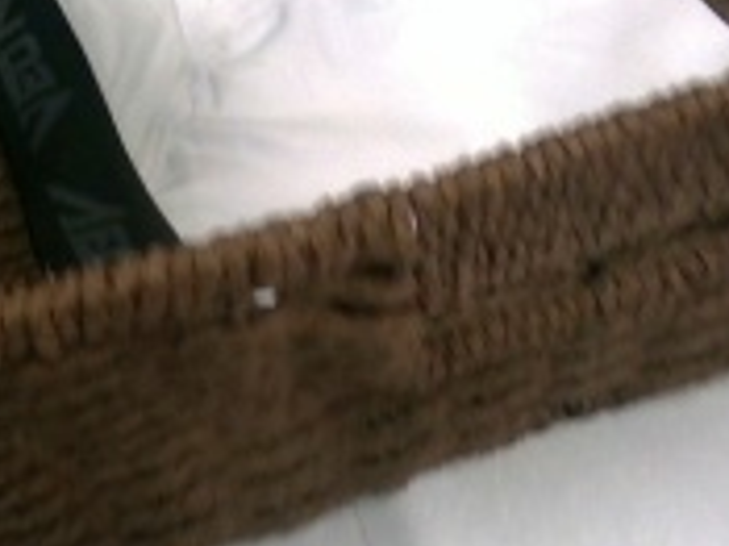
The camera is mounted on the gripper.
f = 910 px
depth order the surface at (710, 206) vs the surface at (606, 439) - farther: The surface at (606, 439)
the surface at (593, 189) vs the surface at (714, 339) closest: The surface at (593, 189)
the surface at (252, 164) camera depth: 27 centimeters
estimated depth of the surface at (322, 327): 15 centimeters
